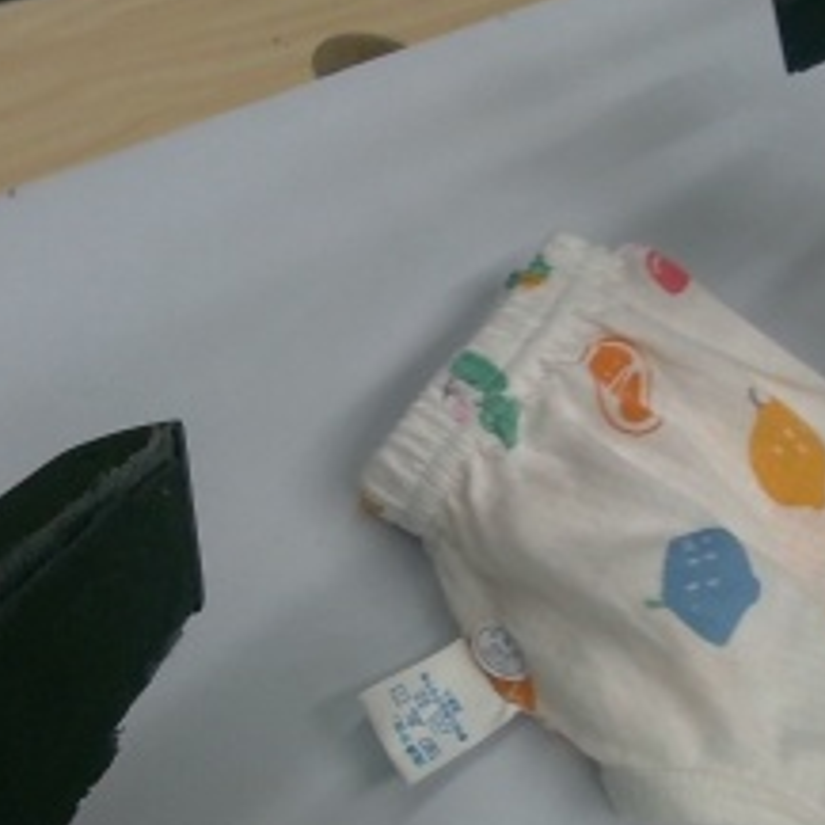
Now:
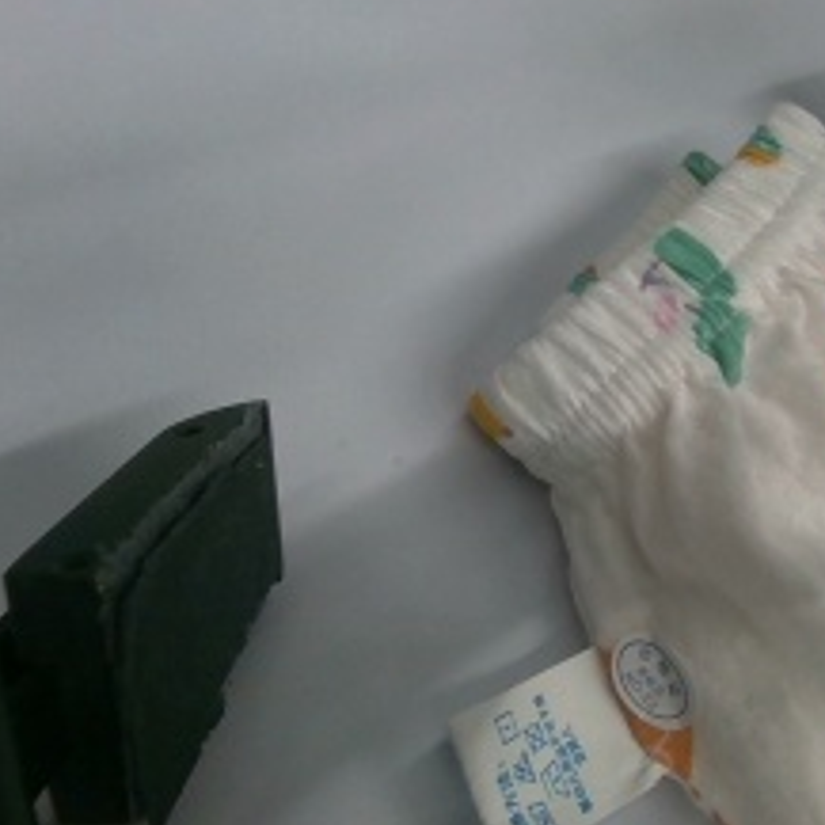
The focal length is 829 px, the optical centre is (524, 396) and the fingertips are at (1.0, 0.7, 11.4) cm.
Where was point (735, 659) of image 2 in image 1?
[547, 626]
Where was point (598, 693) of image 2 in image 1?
[467, 666]
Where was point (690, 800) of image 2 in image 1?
[540, 725]
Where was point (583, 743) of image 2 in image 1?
[459, 698]
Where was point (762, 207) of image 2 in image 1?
[530, 318]
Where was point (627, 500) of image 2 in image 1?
[458, 536]
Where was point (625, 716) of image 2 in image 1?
[487, 677]
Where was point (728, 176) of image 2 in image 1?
[509, 301]
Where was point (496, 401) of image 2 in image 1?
[368, 490]
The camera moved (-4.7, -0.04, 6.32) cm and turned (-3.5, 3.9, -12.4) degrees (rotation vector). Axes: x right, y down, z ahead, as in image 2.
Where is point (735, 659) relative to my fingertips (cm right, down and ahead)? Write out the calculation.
Match in image 1: (547, 626)
Lens distortion: small
With the camera's turn undone = (547, 626) rotated by (3.5, -3.9, 12.4) degrees = (447, 567)
Disparity in x = 447 - 735 = -288 px
Pixels from centre = 447 - 524 = -77 px
Depth = (focal length · move right - pixels from centre · move ahead) / disparity = (829 · (-4.7) - (-77) · 6.32) / (-288) = (-3896.3 - (-486.64)) / (-288) = -3409.66 / (-288) = 11.8 cm
Right of the camera = (x - centre x) · depth / focal length = (735 - 524) · 11.8 / 829 = 3.0 cm
Down from the camera = (y - centre y) · depth / focal length = (659 - 396) · 11.8 / 829 = 3.7 cm
Offset = (right, down, depth) - fingertips = (3.0, 3.7, 11.8) - (1.0, 0.7, 11.4) = (2.0, 3.0, 0.4) cm
Between the fingers? no
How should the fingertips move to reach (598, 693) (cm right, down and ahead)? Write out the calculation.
Match in image 1: (467, 666)
Lens distortion: small
With the camera's turn undone = (467, 666) rotated by (3.5, -3.9, 12.4) degrees = (361, 589)
Disparity in x = 361 - 598 = -237 px
Pixels from centre = 361 - 524 = -163 px
Depth = (focal length · move right - pixels from centre · move ahead) / disparity = (829 · (-4.7) - (-163) · 6.32) / (-237) = (-3896.3 - (-1030.16)) / (-237) = -2866.14 / (-237) = 12.1 cm
Right of the camera = (x - centre x) · depth / focal length = (598 - 524) · 12.1 / 829 = 1.1 cm
Down from the camera = (y - centre y) · depth / focal length = (693 - 396) · 12.1 / 829 = 4.3 cm
Offset = (right, down, depth) - fingertips = (1.1, 4.3, 12.1) - (1.0, 0.7, 11.4) = (0.1, 3.6, 0.7) cm
Between the fingers? no
